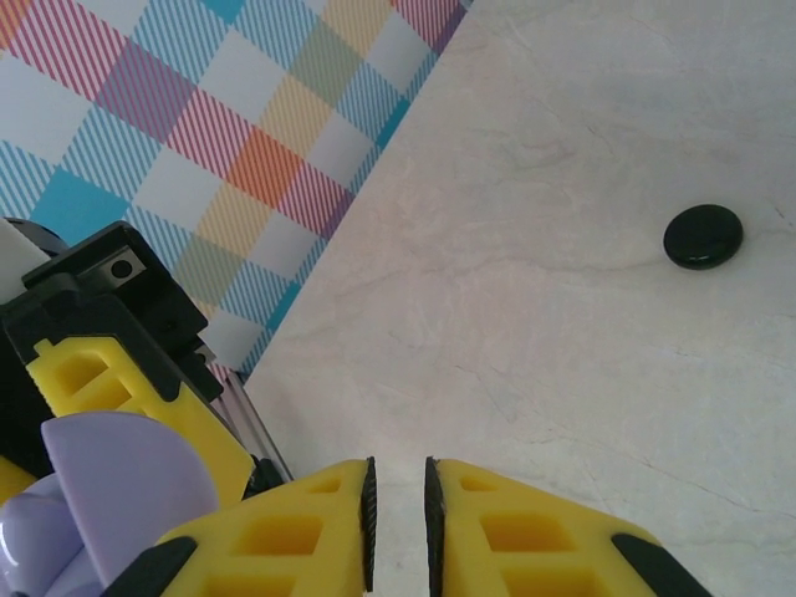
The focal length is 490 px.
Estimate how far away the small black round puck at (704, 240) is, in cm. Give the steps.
Actual size ≈ 4.7 cm
Edges: (689, 208), (717, 265)
Size in the image = √((717 - 689)² + (265 - 208)²) = 64 px
Distance = focal length · actual size / size in the image = 490 · 4.7 / 64 = 36.0 cm
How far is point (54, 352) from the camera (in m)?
0.116
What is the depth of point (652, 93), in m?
0.439
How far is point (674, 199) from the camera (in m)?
0.386
